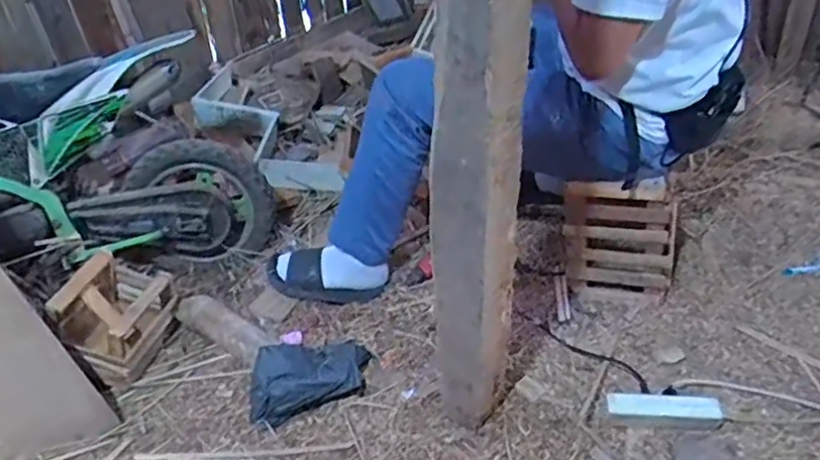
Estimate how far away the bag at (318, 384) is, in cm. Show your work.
Opposite edges: (250, 384), (365, 384)
Real size ≈ 22.9 cm
Apparent size = 365 - 250 = 115 px
Focal length ≈ 650 px
Distance = focal length * real size / apparent size = 650 * 22.9 / 115 = 129.4 cm
